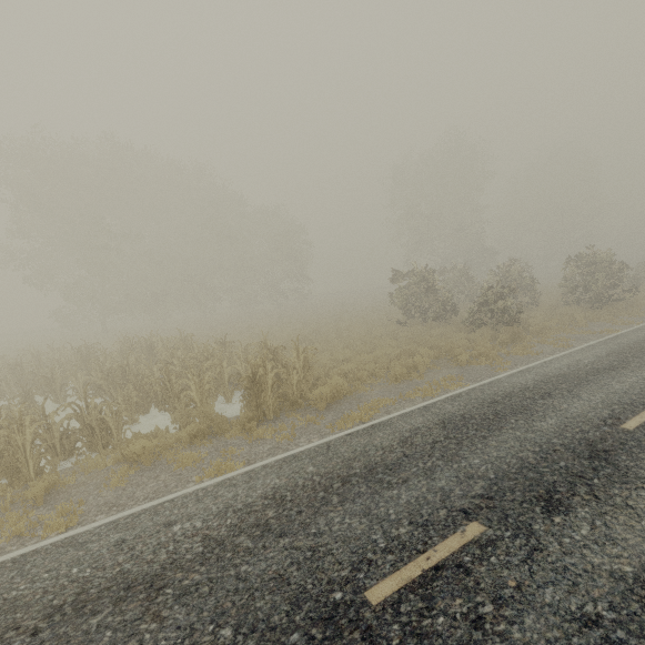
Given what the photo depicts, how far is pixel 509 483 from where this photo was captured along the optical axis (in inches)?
204

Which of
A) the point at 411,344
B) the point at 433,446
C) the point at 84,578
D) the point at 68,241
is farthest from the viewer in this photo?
the point at 68,241

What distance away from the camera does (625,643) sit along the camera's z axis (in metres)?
2.93

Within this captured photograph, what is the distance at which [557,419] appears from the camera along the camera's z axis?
7047 millimetres

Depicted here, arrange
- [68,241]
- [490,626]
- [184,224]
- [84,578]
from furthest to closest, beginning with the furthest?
[184,224], [68,241], [84,578], [490,626]

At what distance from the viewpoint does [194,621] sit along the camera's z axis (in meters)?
3.53

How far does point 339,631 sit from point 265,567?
1.18m

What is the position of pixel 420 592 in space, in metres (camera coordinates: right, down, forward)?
(1.00, 2.76, 3.58)

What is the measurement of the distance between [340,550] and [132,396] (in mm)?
8776

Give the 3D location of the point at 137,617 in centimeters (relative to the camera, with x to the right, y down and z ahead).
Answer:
(-193, 308, 365)

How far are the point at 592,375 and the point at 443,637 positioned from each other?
346 inches

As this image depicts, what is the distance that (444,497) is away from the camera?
5012 millimetres

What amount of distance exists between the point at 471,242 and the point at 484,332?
90.0 feet

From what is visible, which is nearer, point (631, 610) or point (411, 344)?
point (631, 610)

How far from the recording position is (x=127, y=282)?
3401 cm

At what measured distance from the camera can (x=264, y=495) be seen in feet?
18.4

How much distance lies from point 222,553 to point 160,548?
3.03 feet

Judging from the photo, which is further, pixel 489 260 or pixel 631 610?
pixel 489 260

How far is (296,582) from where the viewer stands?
386cm

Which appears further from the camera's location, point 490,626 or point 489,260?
point 489,260

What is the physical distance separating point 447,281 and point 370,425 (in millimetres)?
21780
